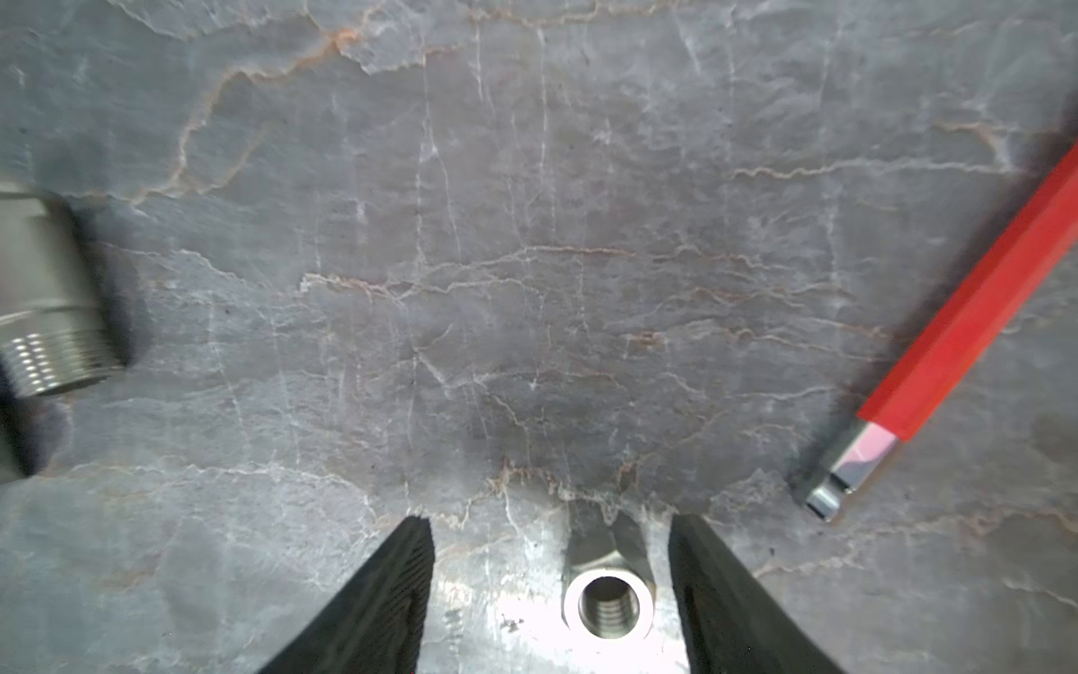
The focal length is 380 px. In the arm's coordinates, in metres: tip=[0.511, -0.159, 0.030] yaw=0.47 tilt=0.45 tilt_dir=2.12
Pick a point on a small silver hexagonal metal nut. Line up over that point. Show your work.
Small silver hexagonal metal nut: at (609, 608)
Going straight down, the gripper lands at: (544, 515)
Error right in the image ~ 0.018 m
Error up in the image ~ -0.022 m
Image right, in the arm's axes = (cos(yaw), sin(yaw)) = (cos(0.47), sin(0.47)) = (0.892, 0.453)
Image up, in the arm's axes = (-sin(yaw), cos(yaw)) = (-0.453, 0.892)
Move = error right * image right + error up * image up = 0.018 * (0.892, 0.453) + (-0.022) * (-0.453, 0.892) = (0.026, -0.011) m
Goal = tip + move = (0.511, -0.159) + (0.026, -0.011) = (0.537, -0.170) m
Length of the move = sqrt(0.026**2 + (-0.011)**2) = 0.028 m
Already lined up (within 0.02 m)? 0.028 >= 0.02, so no
